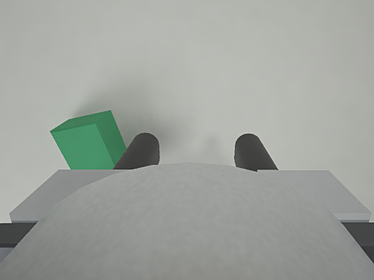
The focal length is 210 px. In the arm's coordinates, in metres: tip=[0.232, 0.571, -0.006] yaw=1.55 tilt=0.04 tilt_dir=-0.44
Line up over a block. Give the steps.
Block: pixel (90, 141)
Spot straight below the gripper: (200, 99)
Error right in the image ≈ -0.086 m
Error up in the image ≈ -0.028 m
Image right, in the arm's axes = (cos(yaw), sin(yaw)) = (cos(1.55), sin(1.55)) = (0.021, 1.000)
Image up, in the arm's axes = (-sin(yaw), cos(yaw)) = (-1.000, 0.021)
Move = error right · image right + error up · image up = -0.086 · (0.021, 1.000) + (-0.028) · (-1.000, 0.021) = (0.026, -0.087) m
Goal = tip + move = (0.232, 0.571) + (0.026, -0.087) = (0.258, 0.484) m
Length of the move = √(0.026² + (-0.087)²) = 0.091 m
Lined up before the move (within 0.02 m)? 0.091 ≥ 0.02, so no
